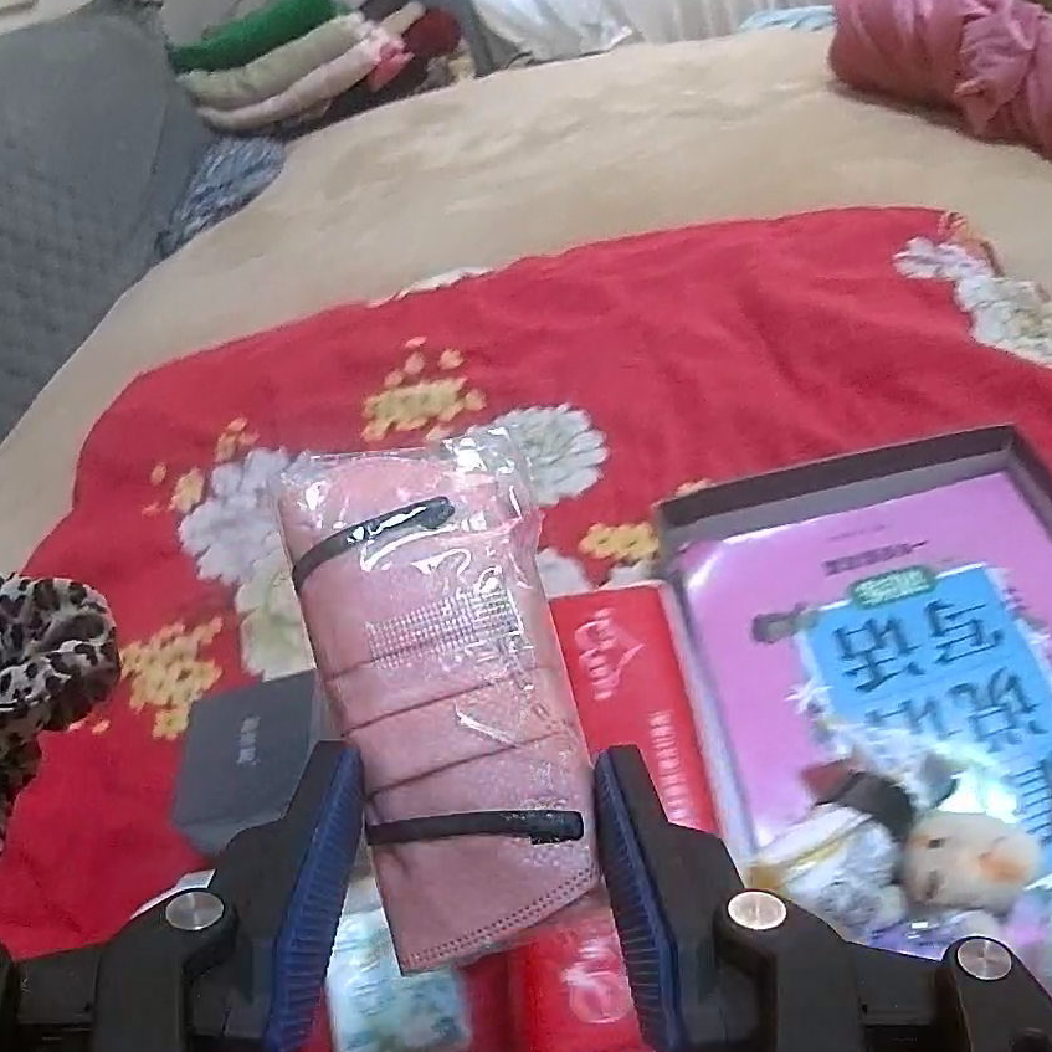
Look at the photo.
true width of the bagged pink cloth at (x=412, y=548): 39mm.
